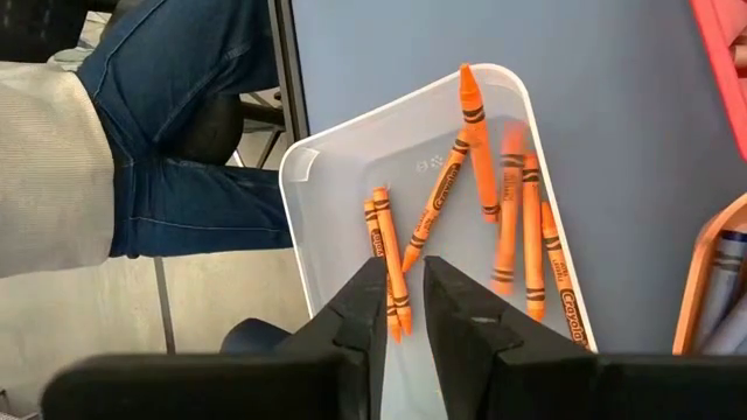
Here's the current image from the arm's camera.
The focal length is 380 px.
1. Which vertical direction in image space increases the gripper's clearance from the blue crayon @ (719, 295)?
up
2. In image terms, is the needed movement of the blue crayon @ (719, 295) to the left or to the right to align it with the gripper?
left
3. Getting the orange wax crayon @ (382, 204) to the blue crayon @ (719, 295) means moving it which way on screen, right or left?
right
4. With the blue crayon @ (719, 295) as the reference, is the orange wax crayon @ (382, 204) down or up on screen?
up
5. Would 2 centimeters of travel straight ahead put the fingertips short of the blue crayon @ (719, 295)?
yes
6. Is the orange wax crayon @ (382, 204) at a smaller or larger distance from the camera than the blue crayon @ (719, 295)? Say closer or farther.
farther
